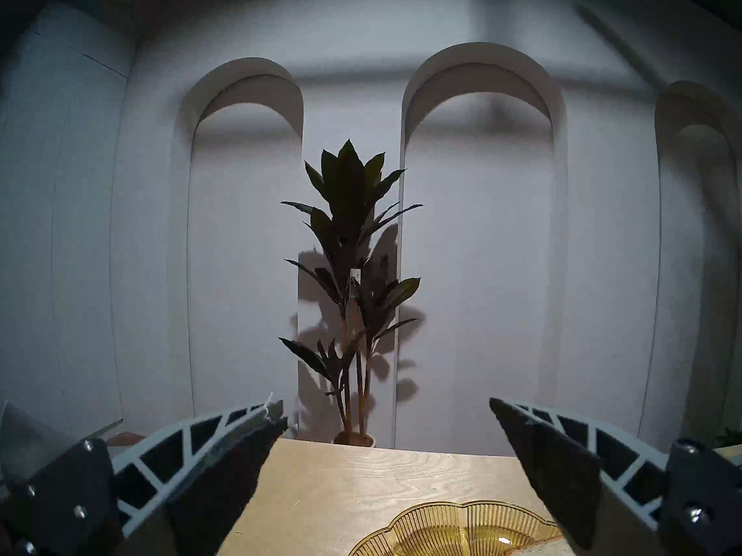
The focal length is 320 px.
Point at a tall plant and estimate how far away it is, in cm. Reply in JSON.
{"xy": [350, 184], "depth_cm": 119.6}
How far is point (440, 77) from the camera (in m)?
1.579
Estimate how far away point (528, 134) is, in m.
1.569
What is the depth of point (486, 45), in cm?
138.7
